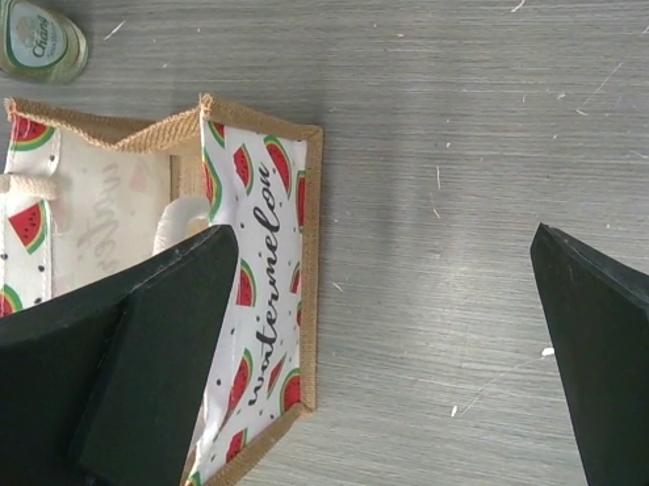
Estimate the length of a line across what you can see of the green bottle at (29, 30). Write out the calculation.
Actual span ≈ 5.8 cm
Edge pixels: (18, 77), (35, 6)
Span in the image = √((35 − 18)² + (77 − 6)²) = 73 px
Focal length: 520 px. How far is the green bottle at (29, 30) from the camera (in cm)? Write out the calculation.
Depth = focal length × actual span / span in the image = 520 × 5.8 / 73 = 41.3 cm
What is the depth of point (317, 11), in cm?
40.6
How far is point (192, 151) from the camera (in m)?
0.42
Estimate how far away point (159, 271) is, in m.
0.11
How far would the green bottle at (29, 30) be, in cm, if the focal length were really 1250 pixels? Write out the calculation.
Depth = focal length × actual span / span in the image = 1250 × 5.8 / 73 = 99.3 cm
